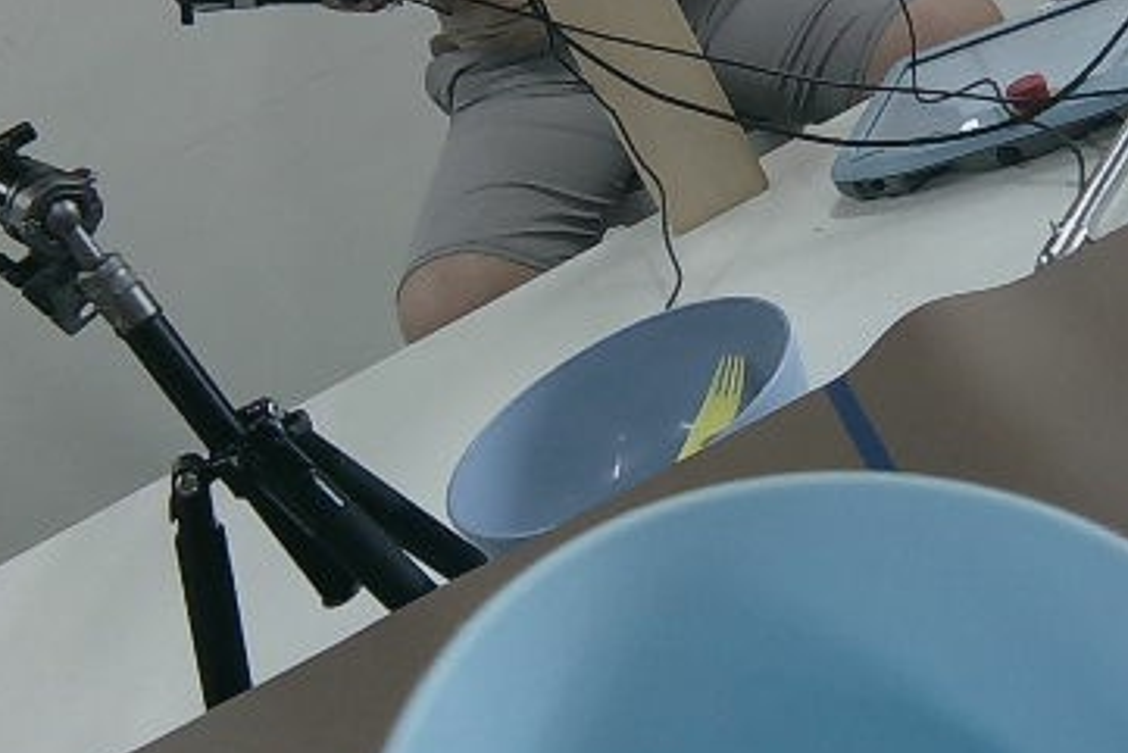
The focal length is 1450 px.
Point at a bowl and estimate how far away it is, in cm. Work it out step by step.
Position in the image: (604, 417)
Opposite edges: (446, 508), (786, 320)
Size in the image = √((786 − 446)² + (508 − 320)²) = 389 px
True size ≈ 19.6 cm
Distance = focal length × true size ÷ size in the image = 1450 × 19.6 ÷ 389 = 73.1 cm
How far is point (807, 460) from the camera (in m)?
0.584
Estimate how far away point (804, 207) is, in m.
1.137
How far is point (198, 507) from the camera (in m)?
0.678
